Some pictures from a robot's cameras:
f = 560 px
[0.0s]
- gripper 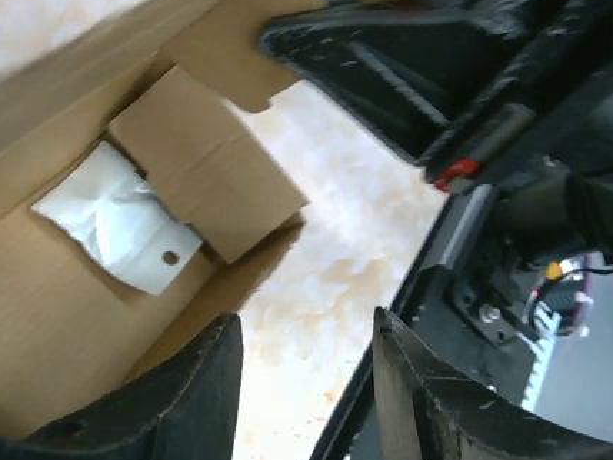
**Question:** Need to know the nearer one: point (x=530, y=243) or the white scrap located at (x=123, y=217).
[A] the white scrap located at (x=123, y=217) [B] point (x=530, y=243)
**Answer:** [A] the white scrap located at (x=123, y=217)

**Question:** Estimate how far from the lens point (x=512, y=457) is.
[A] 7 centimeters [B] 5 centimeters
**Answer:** [B] 5 centimeters

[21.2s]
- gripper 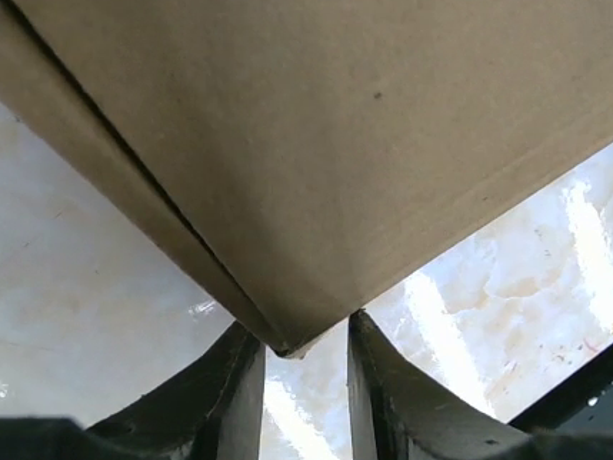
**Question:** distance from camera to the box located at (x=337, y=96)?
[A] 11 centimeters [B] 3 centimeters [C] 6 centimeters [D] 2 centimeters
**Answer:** [A] 11 centimeters

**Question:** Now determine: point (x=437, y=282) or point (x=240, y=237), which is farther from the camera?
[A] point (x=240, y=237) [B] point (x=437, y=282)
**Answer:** [B] point (x=437, y=282)

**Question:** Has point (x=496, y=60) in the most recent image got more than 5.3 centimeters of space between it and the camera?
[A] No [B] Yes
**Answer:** [B] Yes

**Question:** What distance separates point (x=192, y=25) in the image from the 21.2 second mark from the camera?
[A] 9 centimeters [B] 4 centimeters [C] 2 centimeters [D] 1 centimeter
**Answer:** [A] 9 centimeters

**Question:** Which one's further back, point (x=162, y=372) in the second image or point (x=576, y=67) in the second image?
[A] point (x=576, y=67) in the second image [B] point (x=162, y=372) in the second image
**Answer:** [B] point (x=162, y=372) in the second image

